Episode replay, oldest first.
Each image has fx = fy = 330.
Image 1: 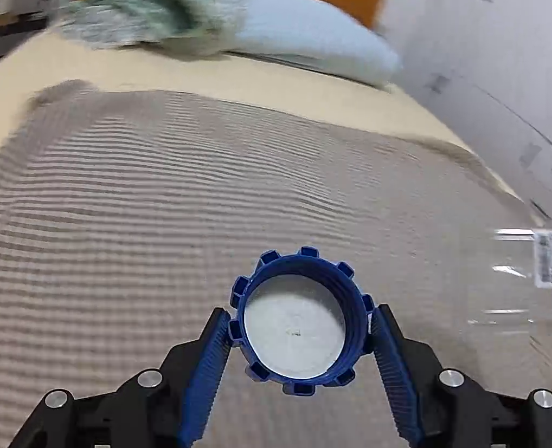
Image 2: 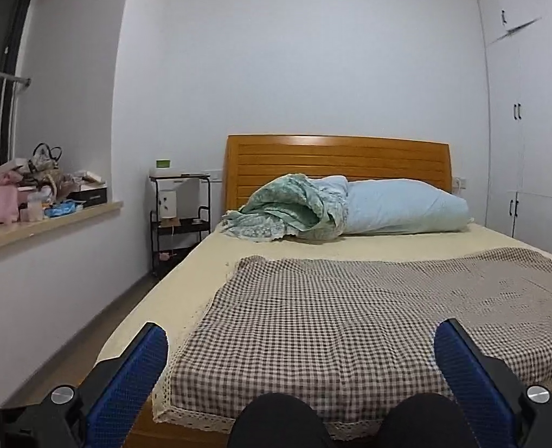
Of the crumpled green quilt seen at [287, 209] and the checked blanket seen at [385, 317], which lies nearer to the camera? The checked blanket, by the look of it.
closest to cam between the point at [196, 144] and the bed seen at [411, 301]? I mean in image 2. The bed seen at [411, 301] is nearer.
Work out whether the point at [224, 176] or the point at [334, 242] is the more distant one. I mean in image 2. The point at [224, 176] is the farther one.
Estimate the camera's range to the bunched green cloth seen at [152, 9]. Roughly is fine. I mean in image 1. Approximately 75 cm.
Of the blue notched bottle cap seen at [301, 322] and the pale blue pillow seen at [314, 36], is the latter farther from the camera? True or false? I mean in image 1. True
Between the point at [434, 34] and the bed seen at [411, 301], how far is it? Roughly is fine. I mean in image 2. Estimated: 244 cm.
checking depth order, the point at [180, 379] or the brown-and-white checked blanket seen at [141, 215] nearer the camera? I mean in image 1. The point at [180, 379] is closer.
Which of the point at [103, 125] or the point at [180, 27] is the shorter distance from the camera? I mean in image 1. The closer one is the point at [103, 125].
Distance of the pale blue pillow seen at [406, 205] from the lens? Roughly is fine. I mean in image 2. The pale blue pillow seen at [406, 205] sits about 173 cm away.
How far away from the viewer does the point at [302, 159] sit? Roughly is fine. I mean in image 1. Its depth is about 59 cm.
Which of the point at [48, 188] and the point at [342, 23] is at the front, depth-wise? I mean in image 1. The point at [48, 188] is nearer.
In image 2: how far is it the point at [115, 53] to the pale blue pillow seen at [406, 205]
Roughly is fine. Close to 185 cm.
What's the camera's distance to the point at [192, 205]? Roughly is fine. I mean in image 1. Maybe 39 cm.
